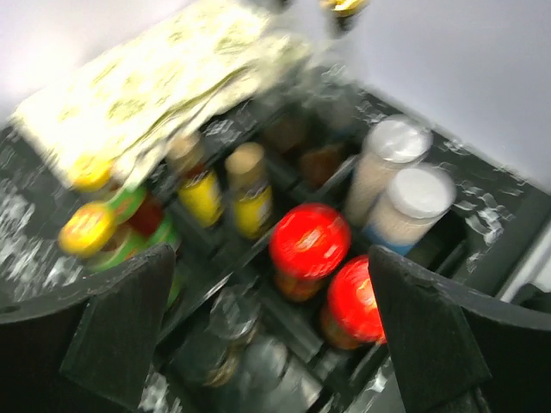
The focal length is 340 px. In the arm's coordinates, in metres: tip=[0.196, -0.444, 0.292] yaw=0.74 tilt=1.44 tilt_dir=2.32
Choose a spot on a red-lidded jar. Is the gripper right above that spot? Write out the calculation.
Red-lidded jar: at (311, 238)
Spot straight below the gripper: (276, 338)
Gap right in the picture ≈ 0.031 m
Gap up in the picture ≈ 0.076 m
Picture right, in the arm's axes = (cos(yaw), sin(yaw)) = (cos(0.74), sin(0.74)) = (0.738, 0.674)
Picture up, in the arm's axes = (-sin(yaw), cos(yaw)) = (-0.674, 0.738)
Move = gap right · picture right + gap up · picture up = 0.031 · (0.738, 0.674) + 0.076 · (-0.674, 0.738) = (-0.028, 0.077) m
Target = tip + move = (0.196, -0.444) + (-0.028, 0.077) = (0.168, -0.367) m
Distance to move = √((-0.028)² + 0.077²) = 0.082 m
Lined up (within 0.02 m)? 0.082 ≥ 0.02, so no
